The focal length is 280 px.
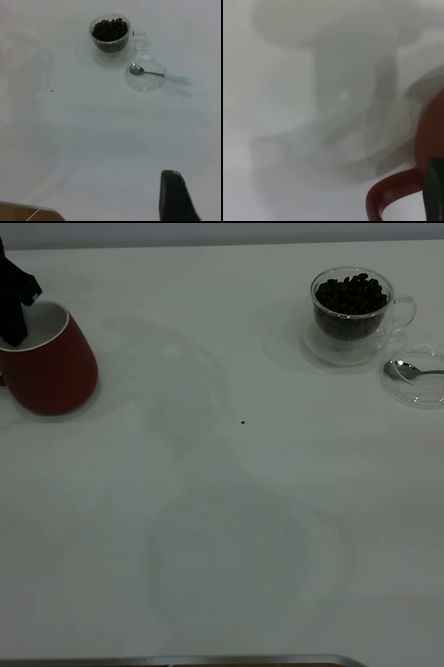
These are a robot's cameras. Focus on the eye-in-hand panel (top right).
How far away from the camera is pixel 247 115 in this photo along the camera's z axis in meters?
0.184

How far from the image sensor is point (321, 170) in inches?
7.63

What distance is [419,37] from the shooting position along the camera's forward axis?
0.582 feet

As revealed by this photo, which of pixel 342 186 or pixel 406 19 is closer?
pixel 406 19

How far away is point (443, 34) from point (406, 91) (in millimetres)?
42

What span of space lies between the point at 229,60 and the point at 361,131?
9.4 centimetres

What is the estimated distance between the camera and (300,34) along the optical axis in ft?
0.578

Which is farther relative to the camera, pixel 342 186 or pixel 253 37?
pixel 342 186

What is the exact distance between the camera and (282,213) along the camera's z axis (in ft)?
0.654

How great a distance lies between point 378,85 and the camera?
18.3cm

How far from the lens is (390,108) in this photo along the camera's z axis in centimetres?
18.6

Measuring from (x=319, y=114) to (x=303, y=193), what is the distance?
5.8 centimetres

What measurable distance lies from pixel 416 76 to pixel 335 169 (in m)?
0.083

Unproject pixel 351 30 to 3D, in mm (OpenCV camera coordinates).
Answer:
(11, -50, 176)

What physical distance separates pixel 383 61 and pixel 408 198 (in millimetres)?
100

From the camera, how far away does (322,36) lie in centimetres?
17.7

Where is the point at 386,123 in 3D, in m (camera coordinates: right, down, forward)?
(0.036, 0.009, 0.189)

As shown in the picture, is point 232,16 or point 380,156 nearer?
point 232,16

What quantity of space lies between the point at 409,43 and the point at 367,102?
0.152 ft

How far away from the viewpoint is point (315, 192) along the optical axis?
0.647ft

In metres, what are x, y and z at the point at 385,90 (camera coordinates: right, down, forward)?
(0.034, -0.013, 0.184)
